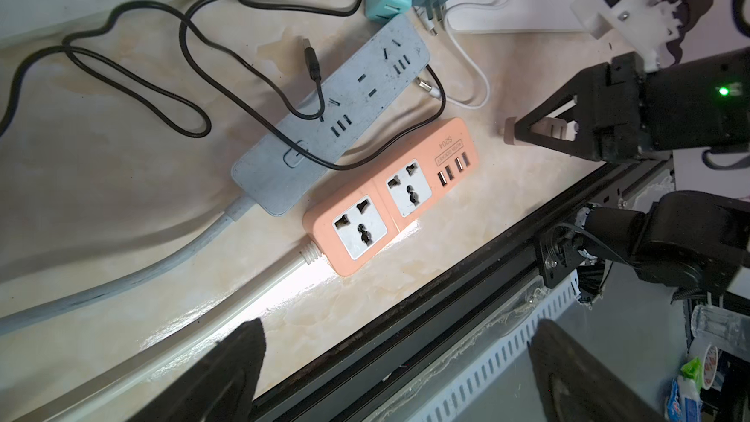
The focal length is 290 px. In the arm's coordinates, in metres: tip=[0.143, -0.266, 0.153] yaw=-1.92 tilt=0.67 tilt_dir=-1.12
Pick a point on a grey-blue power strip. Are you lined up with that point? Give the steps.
Grey-blue power strip: at (335, 116)
Where the gripper would land if it went straight down: (308, 251)
Error right in the image ≈ 0.017 m
Error up in the image ≈ 0.090 m
Image right, in the arm's axes = (cos(yaw), sin(yaw)) = (cos(-1.92), sin(-1.92)) = (-0.342, -0.940)
Image up, in the arm's axes = (-sin(yaw), cos(yaw)) = (0.940, -0.342)
Move = error right * image right + error up * image up = 0.017 * (-0.342, -0.940) + 0.090 * (0.940, -0.342) = (0.079, -0.047) m
Target = tip + move = (0.143, -0.266) + (0.079, -0.047) = (0.222, -0.313) m
Length of the move = sqrt(0.079^2 + (-0.047)^2) = 0.092 m
Lined up (within 0.02 m)? 0.092 >= 0.02, so no
